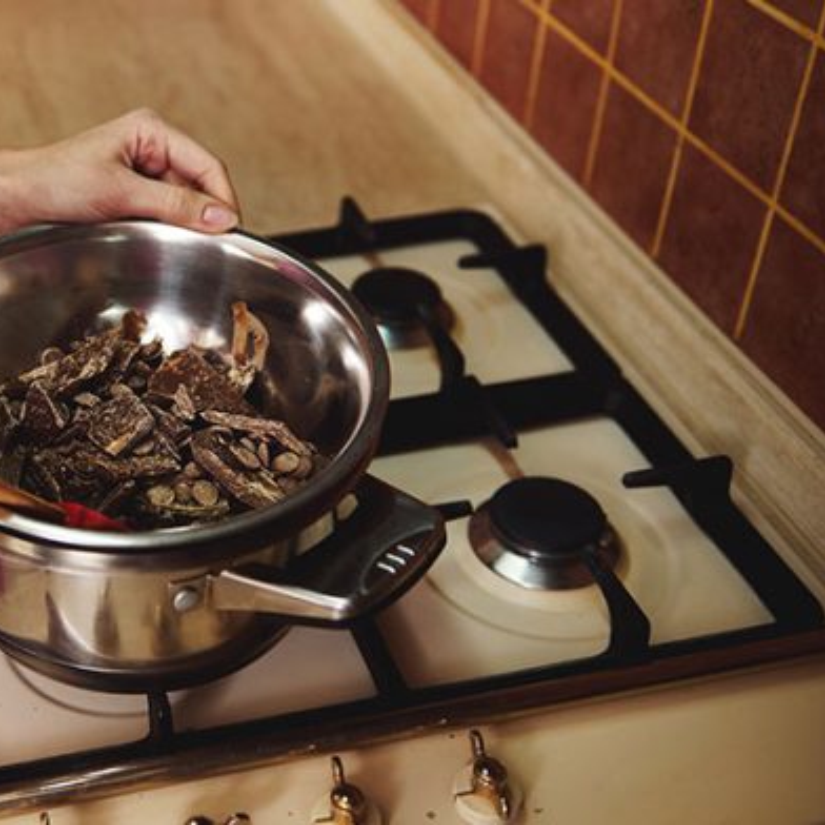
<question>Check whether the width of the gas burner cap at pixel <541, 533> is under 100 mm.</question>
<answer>yes</answer>
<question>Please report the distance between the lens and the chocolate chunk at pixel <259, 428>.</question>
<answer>954 mm</answer>
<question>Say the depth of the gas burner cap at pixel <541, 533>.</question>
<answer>989 mm</answer>
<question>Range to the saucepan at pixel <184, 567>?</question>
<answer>833 mm</answer>
